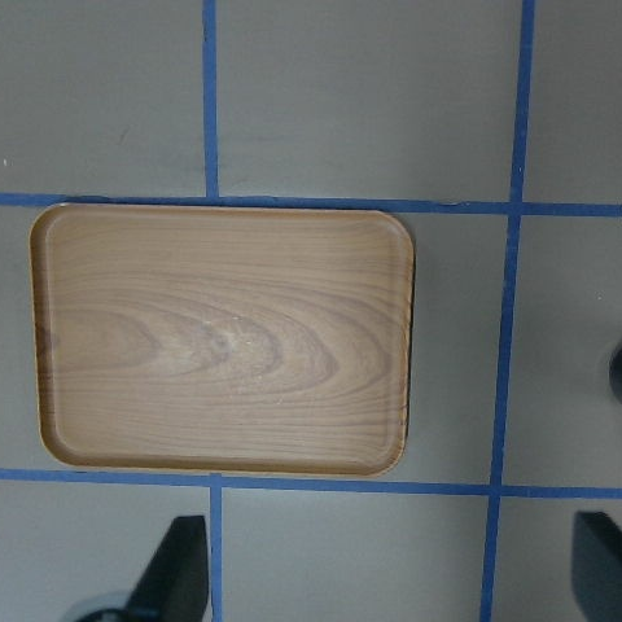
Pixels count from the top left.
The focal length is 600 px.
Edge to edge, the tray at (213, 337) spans 12 in.
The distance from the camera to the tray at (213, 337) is 20 in.
